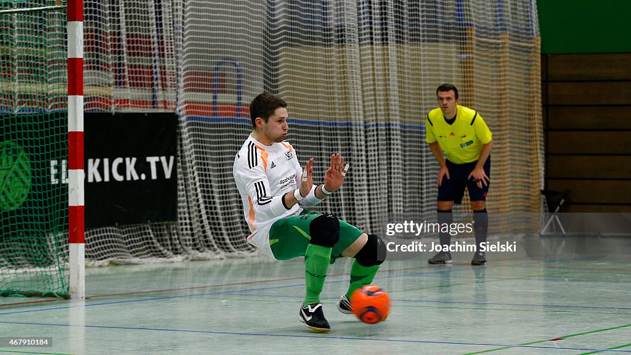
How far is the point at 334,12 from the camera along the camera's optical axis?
24.4 m

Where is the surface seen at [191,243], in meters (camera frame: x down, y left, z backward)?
(0.74, 1.38, -21.12)

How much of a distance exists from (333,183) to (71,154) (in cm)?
398

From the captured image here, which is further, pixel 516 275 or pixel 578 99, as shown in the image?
pixel 578 99

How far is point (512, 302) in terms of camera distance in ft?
41.3

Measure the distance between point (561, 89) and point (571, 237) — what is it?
135 inches

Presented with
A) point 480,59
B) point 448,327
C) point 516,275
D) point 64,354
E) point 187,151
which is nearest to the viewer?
point 64,354

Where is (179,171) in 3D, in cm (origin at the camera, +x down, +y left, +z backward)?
(-7, 150, -2094)

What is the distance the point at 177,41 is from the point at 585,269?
5.38 m

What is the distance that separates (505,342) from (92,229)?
1052 centimetres

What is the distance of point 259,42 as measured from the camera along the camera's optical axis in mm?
22906

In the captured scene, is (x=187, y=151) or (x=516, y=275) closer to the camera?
(x=516, y=275)

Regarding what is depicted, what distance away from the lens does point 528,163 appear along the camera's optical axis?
100 feet

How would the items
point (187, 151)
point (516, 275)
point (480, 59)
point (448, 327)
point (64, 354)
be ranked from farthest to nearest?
point (480, 59), point (187, 151), point (516, 275), point (448, 327), point (64, 354)

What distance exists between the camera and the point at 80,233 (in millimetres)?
13219

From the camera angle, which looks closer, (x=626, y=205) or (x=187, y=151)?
(x=187, y=151)

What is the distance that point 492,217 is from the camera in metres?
29.1

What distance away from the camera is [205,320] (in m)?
11.1

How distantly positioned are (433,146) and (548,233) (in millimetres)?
11353

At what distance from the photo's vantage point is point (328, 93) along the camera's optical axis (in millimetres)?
24734

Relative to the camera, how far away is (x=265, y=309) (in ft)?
39.9

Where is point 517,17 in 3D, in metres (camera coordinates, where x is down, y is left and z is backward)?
(-2.53, -3.20, -30.09)

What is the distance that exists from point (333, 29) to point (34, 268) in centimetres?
773
